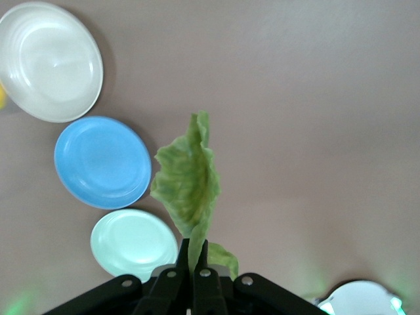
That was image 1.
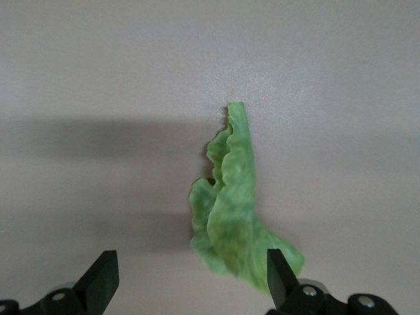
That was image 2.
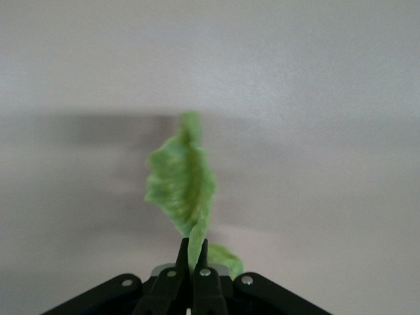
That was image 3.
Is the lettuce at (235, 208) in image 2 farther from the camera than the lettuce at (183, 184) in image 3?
Yes.
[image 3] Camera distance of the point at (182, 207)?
165 mm.
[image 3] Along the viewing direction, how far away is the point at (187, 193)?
165 mm.
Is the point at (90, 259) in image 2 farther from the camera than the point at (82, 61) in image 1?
No.
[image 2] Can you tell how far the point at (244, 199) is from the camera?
190 mm.
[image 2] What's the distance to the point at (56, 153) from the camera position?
200 mm.
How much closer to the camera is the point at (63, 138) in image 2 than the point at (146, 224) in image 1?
364 mm.
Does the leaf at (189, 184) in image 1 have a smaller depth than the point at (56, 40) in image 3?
Yes.
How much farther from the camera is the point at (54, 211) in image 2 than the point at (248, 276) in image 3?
97 mm.
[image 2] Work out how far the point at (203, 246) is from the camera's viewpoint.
209 mm.
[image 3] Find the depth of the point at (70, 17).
189 mm.
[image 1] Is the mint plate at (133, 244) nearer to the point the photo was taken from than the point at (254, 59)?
No.
